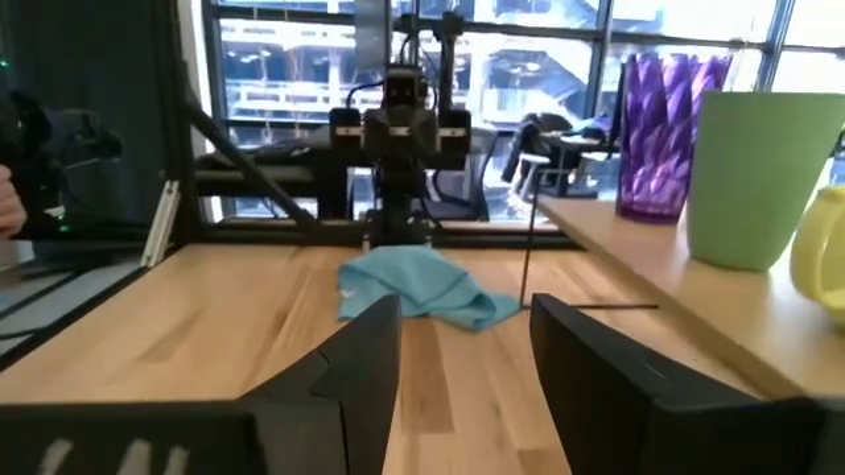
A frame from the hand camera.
Gripper needs to face the green cup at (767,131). What's the shift across and up/down (centimetres)?
right: 20.3 centimetres; up: 2.5 centimetres
How far should you strafe to line up with the yellow-green mug (centimetres)?
right: 17.2 centimetres
How far must the end effector move forward until its tips are level with the green cup (centimetres)?
18.1 centimetres
What's the approach distance from the fingertips to the yellow-green mug (centimetres)?
8.9 centimetres
